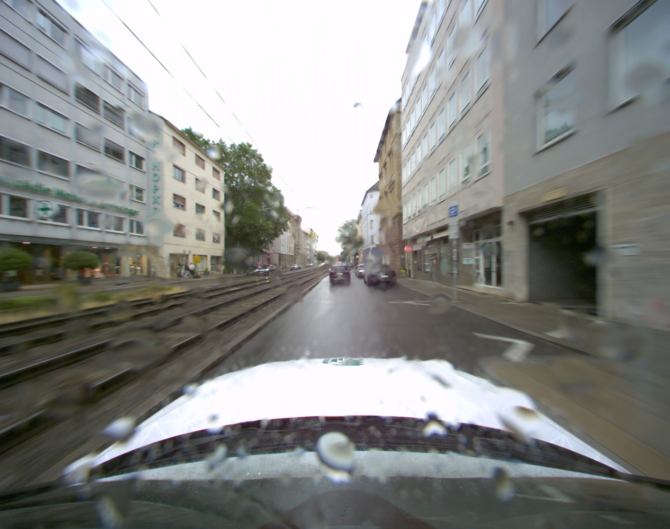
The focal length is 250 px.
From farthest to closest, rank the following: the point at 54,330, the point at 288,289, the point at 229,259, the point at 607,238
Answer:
the point at 229,259, the point at 288,289, the point at 54,330, the point at 607,238

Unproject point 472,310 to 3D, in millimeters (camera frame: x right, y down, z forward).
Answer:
(3954, 1406, 7453)

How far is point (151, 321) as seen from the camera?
268 inches

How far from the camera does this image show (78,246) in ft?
61.6

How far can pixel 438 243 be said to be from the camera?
54.0 feet

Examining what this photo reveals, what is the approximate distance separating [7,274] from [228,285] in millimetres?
12248

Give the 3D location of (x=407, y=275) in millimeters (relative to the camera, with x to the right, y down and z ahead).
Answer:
(6937, 1243, 25681)

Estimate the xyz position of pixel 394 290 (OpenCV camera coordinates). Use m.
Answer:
(2.88, 1.45, 13.31)

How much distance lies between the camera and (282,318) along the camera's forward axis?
7.18m

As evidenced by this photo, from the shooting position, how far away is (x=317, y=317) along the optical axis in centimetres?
714

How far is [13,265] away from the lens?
14095mm

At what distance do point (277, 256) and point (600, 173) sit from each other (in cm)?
6804

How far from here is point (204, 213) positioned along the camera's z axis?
34342 mm

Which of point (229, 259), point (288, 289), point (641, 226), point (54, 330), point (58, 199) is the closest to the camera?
point (641, 226)

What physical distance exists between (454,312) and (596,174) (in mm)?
4692

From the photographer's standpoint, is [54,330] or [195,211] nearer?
[54,330]

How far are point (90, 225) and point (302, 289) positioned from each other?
65.8 ft

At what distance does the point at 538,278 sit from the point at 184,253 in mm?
33024

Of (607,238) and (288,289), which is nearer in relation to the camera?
(607,238)

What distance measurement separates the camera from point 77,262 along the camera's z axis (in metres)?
17.9

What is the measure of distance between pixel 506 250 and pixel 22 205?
111 feet

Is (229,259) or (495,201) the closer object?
(495,201)

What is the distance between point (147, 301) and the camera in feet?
34.5
